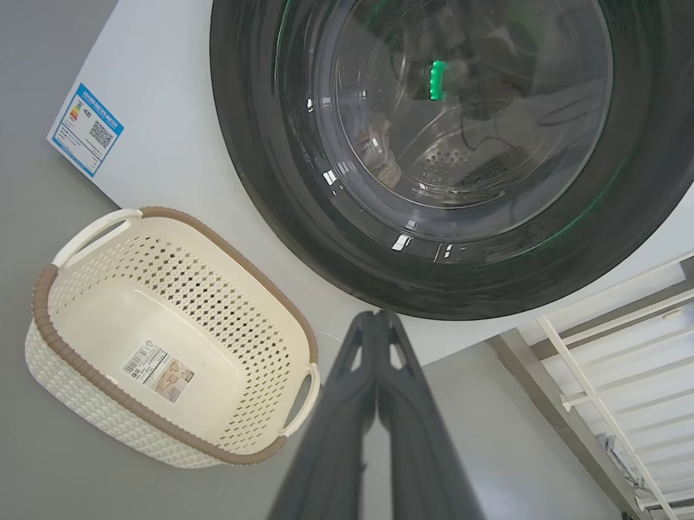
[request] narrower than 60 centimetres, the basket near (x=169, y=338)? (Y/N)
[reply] Y
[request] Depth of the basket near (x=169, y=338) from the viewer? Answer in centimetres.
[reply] Around 47.4 centimetres
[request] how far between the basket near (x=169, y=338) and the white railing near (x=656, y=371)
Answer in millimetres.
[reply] Around 1795 millimetres
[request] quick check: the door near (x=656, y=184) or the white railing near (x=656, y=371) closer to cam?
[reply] The door
